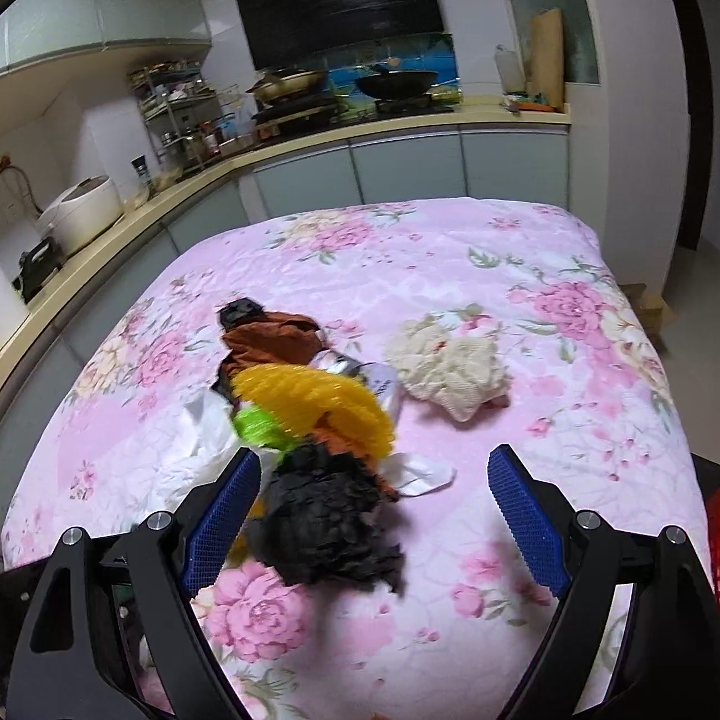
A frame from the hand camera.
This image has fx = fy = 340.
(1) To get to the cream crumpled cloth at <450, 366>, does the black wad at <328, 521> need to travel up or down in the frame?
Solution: Up
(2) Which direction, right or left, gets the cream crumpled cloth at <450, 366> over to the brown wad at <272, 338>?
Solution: Left
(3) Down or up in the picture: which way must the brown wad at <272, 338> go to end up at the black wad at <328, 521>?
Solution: Down
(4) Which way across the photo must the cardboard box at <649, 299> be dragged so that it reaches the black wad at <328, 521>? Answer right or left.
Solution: Left
